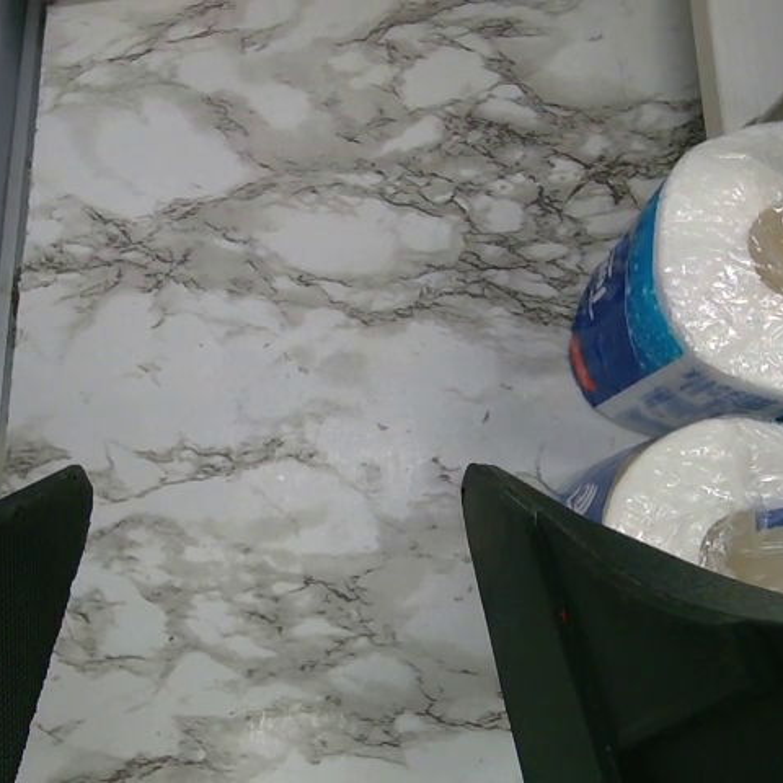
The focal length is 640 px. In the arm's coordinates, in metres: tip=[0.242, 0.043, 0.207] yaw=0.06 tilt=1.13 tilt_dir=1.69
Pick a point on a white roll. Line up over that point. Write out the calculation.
White roll: at (698, 325)
Where the gripper would land: (338, 527)
Gap right in the picture ≈ 0.140 m
Gap up in the picture ≈ 0.063 m
Picture right, in the arm's axes = (cos(yaw), sin(yaw)) = (cos(0.06), sin(0.06)) = (0.998, 0.060)
Picture up, in the arm's axes = (-sin(yaw), cos(yaw)) = (-0.060, 0.998)
Move = gap right × picture right + gap up × picture up = 0.140 × (0.998, 0.060) + 0.063 × (-0.060, 0.998) = (0.136, 0.071) m
Goal = tip + move = (0.242, 0.043) + (0.136, 0.071) = (0.378, 0.114) m
Length of the move = √(0.136² + 0.071²) = 0.153 m
Lined up already (within 0.02 m)? 0.153 ≥ 0.02, so no
